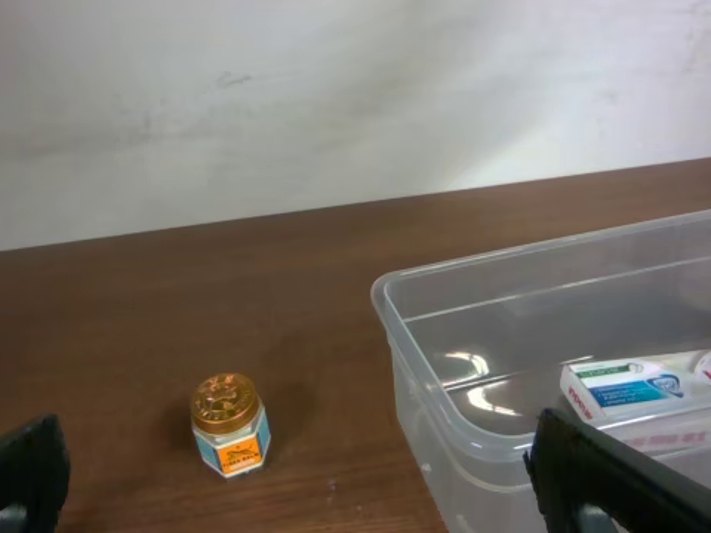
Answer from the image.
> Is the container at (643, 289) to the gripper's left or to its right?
right
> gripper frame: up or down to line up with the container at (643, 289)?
down
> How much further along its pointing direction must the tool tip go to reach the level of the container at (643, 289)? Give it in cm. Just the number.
20.7
